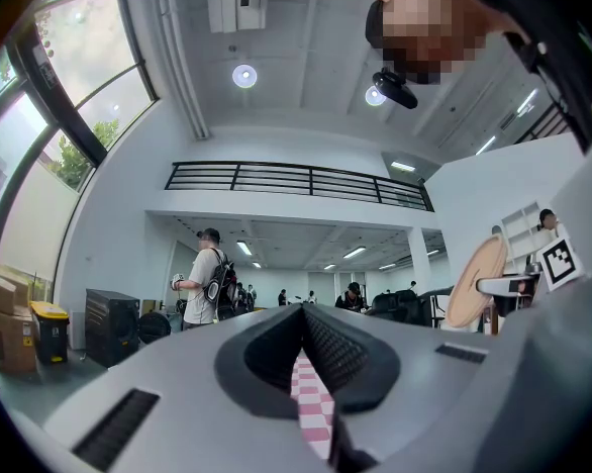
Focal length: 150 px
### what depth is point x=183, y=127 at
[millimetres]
Roughly 2708mm from the viewpoint.

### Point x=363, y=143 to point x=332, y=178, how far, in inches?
About 71.9in.

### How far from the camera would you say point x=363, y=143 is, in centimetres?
About 355.4cm from the camera.

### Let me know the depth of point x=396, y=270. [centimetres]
It's 612.8cm away.

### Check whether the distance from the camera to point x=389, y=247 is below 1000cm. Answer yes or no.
yes

